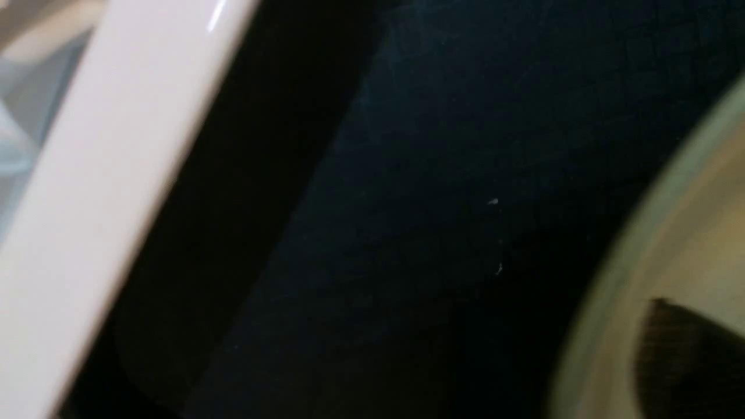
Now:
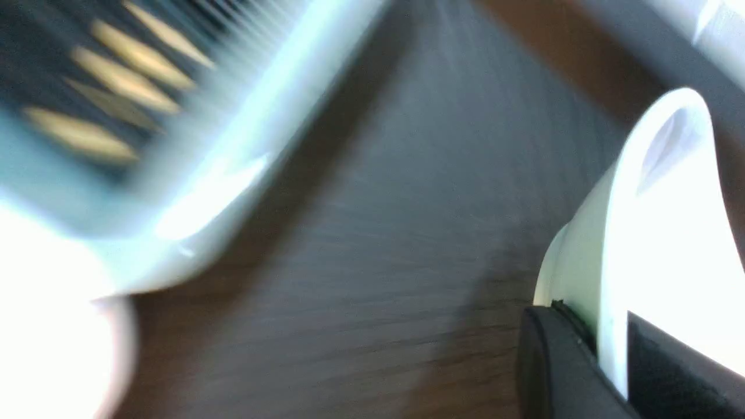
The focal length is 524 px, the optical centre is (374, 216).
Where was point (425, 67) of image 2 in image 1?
out of view
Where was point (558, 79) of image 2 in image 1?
out of view
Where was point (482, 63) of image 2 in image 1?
out of view
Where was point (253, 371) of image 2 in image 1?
out of view
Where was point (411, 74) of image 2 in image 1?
out of view
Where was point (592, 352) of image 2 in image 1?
on the gripper
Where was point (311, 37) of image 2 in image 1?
out of view
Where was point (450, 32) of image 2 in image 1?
out of view
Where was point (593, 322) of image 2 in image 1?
on the gripper
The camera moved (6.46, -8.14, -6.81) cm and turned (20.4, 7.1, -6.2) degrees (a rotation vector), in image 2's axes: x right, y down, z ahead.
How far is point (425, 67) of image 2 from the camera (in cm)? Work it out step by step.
In image 1: out of view, so can't triangulate
Depth ≈ 26.5 cm
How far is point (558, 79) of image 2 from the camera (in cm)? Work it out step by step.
In image 1: out of view, so can't triangulate
Depth ≈ 27.9 cm
